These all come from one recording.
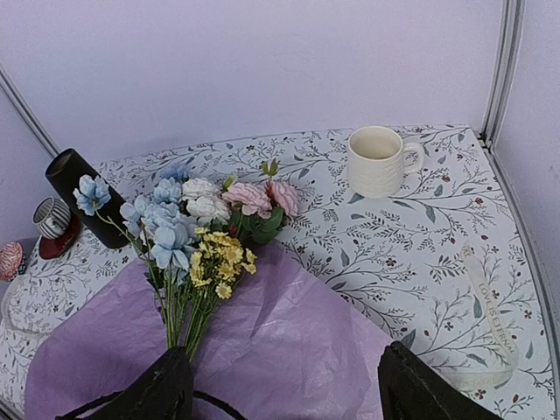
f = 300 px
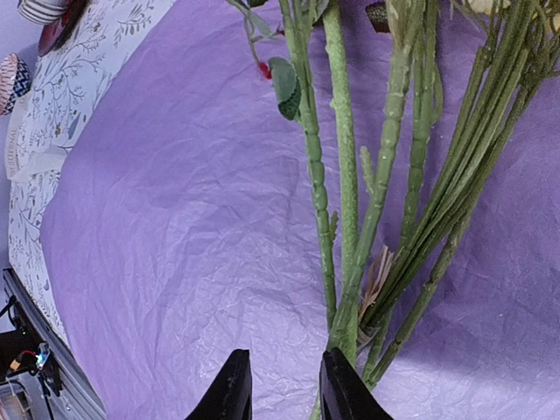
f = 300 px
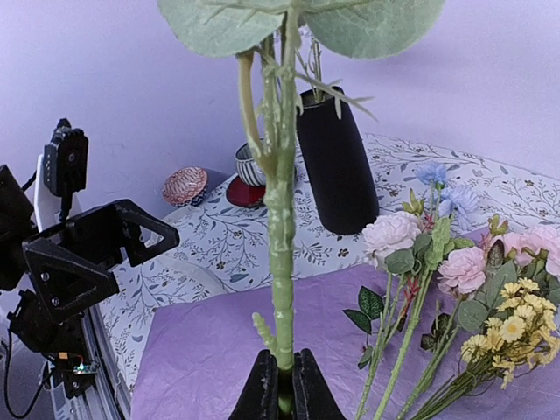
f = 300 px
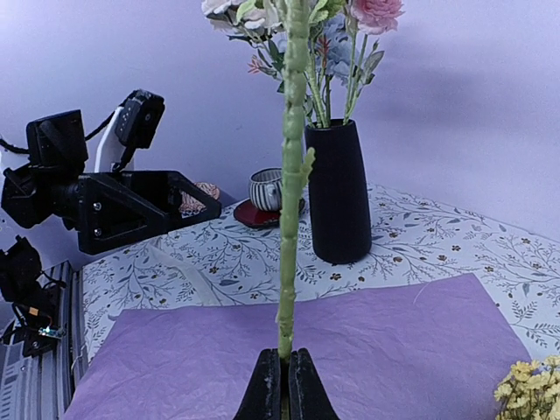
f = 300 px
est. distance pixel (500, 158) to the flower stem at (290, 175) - 21.5 in.
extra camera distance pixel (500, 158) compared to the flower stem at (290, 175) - 14.4 in.
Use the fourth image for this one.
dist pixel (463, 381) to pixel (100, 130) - 30.3 in.
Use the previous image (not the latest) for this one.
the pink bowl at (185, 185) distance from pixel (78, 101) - 12.6 in.
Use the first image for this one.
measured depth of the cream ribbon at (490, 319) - 12.4 in.
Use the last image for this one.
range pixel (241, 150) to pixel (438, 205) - 20.3 in.
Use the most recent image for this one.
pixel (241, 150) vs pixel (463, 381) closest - Pixel (463, 381).
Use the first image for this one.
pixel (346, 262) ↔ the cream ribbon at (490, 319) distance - 9.0 in.
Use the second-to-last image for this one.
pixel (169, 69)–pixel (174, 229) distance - 20.5 in.
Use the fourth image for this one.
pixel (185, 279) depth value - 18.9 in.
